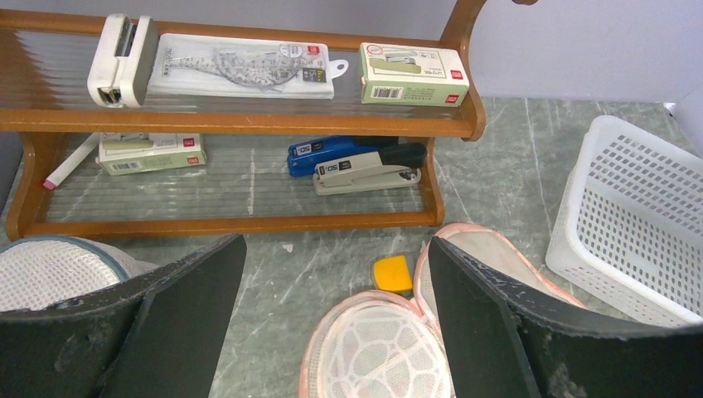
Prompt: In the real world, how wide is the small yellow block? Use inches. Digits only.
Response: 1.7

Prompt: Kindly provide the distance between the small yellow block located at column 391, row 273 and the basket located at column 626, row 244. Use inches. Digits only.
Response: 15.0

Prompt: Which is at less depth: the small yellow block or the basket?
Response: small yellow block

